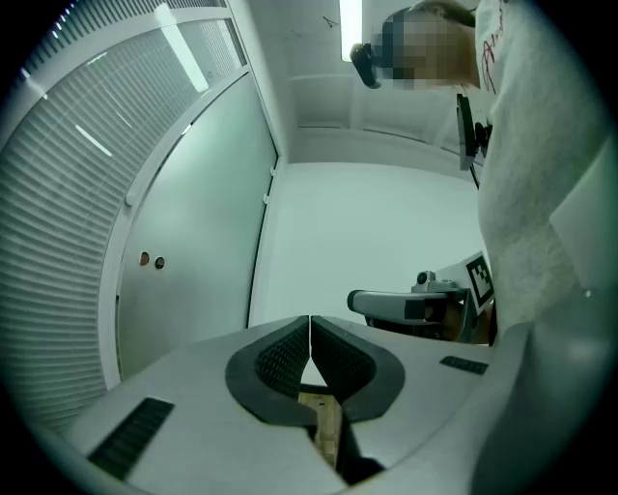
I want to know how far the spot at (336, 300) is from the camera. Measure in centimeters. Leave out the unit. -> 115.4
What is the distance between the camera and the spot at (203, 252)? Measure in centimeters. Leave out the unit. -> 58.8
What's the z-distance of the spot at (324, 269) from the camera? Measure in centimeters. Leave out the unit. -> 124.2
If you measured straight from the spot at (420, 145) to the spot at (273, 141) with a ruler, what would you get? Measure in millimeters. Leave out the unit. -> 2486
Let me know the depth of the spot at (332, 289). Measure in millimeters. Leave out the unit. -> 1184
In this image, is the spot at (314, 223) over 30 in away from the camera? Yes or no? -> Yes.
